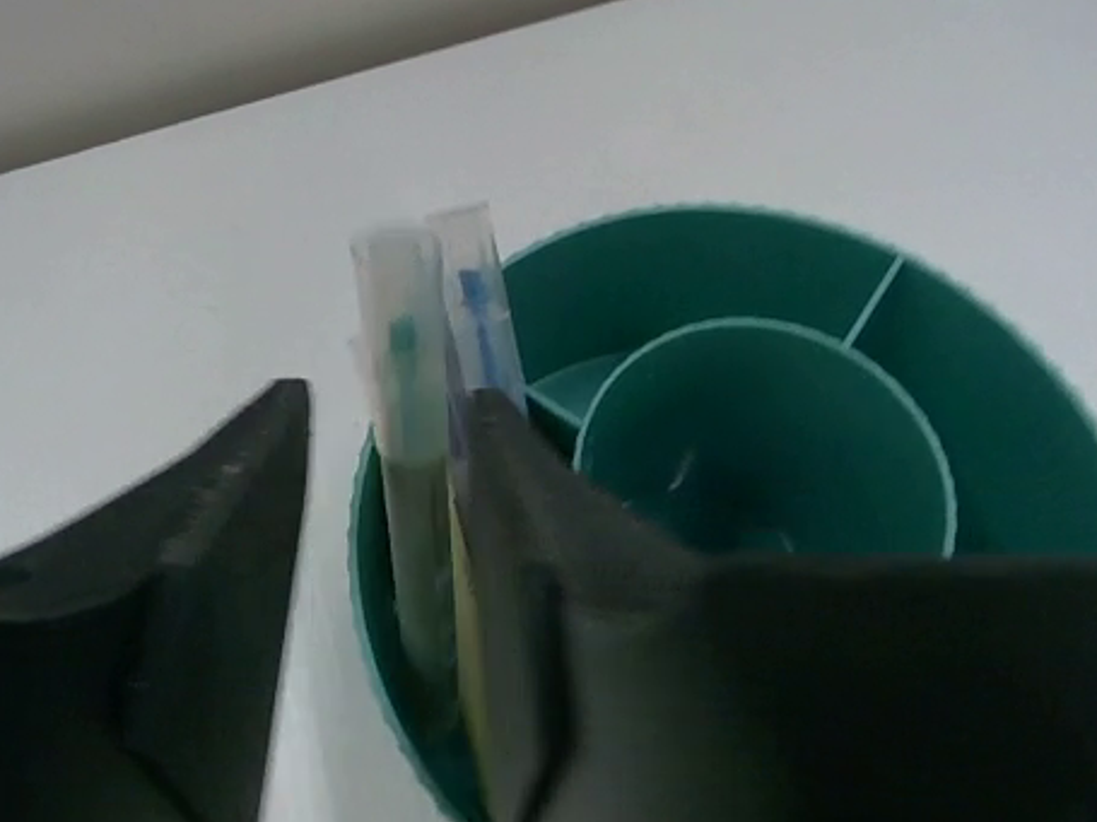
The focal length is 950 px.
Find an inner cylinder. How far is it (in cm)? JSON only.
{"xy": [767, 427], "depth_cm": 19.7}
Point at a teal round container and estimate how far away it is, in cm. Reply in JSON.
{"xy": [1008, 403], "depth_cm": 19.7}
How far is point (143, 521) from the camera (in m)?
0.090
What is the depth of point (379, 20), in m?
0.381
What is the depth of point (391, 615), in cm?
18.2
